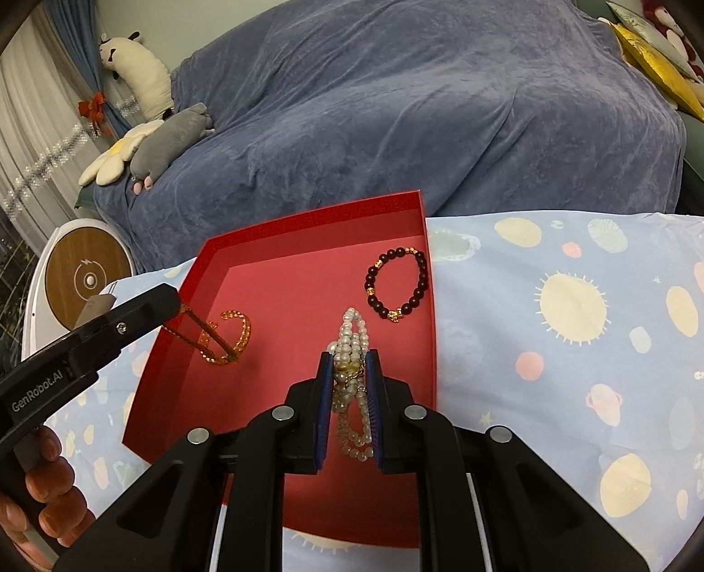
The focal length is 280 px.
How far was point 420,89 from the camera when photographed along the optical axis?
556 mm

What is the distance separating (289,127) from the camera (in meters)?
0.650

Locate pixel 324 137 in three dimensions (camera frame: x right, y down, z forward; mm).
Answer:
(-66, -359, 607)

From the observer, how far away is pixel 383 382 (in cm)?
9.7

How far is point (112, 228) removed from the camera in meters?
0.856

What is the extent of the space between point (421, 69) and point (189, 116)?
3.111ft

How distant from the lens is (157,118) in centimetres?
113.5

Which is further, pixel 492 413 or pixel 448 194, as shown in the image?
pixel 448 194

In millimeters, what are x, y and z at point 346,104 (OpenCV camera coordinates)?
(-13, -463, 610)

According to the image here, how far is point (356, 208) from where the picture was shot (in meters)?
0.239

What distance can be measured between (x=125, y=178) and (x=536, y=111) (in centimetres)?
146.3

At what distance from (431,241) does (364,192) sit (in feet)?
1.502

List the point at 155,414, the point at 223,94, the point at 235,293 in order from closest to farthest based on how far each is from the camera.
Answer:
the point at 155,414 → the point at 235,293 → the point at 223,94

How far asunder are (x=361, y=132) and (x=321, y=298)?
0.501 m

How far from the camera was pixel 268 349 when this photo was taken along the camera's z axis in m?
0.229

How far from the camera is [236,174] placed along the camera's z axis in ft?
2.309

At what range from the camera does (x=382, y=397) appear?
8.6cm

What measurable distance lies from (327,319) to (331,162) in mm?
523

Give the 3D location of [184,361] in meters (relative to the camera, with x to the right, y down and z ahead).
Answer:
(-0.168, 0.075, 0.238)

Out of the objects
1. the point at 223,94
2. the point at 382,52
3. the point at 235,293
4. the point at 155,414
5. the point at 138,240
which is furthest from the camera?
the point at 223,94

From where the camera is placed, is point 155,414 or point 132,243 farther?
point 132,243

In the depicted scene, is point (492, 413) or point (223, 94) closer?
point (492, 413)

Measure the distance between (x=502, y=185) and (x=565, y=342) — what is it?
534 mm
